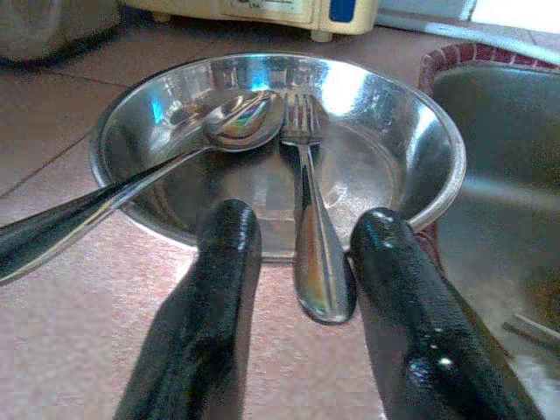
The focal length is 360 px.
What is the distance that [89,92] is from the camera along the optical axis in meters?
0.241

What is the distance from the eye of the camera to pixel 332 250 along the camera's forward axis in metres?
0.103

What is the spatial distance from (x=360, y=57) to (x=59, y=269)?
266mm

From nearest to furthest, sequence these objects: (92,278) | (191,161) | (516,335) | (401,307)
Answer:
(401,307), (92,278), (191,161), (516,335)

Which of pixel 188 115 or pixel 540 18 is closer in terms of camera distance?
pixel 188 115

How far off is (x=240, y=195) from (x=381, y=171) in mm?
79

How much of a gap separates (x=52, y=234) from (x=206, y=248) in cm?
6.3

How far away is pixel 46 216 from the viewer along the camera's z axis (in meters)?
0.113

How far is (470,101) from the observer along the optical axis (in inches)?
13.02

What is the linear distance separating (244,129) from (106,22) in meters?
0.176

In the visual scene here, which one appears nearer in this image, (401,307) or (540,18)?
(401,307)

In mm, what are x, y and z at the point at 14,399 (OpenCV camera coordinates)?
(-81, 58, 107)

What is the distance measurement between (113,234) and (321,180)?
0.104 m

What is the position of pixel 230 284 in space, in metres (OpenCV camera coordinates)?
(-0.010, 0.015, 0.068)

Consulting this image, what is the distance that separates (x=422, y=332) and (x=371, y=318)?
0.065 feet

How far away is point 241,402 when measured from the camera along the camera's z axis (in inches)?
2.48

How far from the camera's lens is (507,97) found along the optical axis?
1.075ft

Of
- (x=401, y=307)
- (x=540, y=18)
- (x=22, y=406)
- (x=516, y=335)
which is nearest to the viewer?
(x=401, y=307)

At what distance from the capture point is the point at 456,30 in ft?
1.066

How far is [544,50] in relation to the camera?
1.012 feet

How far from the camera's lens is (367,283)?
8.2cm

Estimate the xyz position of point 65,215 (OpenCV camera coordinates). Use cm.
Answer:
(-7.1, 0.2, 11.5)

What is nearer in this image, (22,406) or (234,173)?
(22,406)
